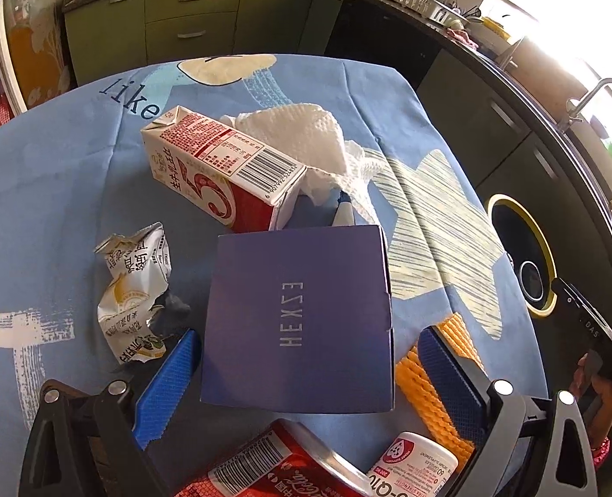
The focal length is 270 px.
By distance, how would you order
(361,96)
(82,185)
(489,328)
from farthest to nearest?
(361,96) → (489,328) → (82,185)

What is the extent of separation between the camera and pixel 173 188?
0.18m

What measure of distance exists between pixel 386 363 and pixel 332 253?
0.158ft

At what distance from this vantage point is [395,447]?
0.385 ft

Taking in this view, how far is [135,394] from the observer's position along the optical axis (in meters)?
0.06

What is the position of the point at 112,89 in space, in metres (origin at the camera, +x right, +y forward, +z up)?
(-0.210, 0.194, 0.176)

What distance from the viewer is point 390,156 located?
0.26 m

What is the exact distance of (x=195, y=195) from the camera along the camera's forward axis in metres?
0.17

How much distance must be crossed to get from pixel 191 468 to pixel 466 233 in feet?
1.00

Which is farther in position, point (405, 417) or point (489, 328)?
point (489, 328)

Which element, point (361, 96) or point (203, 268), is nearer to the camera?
point (203, 268)

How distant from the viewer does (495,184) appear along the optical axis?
25.65 inches

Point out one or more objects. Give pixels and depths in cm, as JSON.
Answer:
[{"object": "purple box", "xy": [300, 319], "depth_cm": 9.8}]

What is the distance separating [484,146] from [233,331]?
33.79 inches

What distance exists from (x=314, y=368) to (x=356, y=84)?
0.34 metres

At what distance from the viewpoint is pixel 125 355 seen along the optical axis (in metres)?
0.11

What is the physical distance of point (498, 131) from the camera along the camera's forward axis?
0.58 meters

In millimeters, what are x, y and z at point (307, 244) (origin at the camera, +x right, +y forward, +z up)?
(1, 112, 2)
